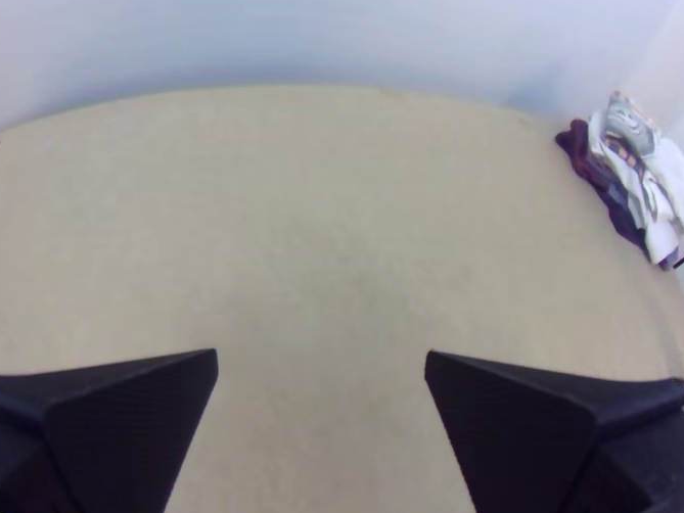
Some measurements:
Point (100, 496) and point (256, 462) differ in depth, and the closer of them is point (100, 496).
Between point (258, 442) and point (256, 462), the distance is 14mm.
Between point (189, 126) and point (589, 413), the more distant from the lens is point (189, 126).
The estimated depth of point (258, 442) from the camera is 214mm.
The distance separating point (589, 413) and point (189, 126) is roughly 418mm.
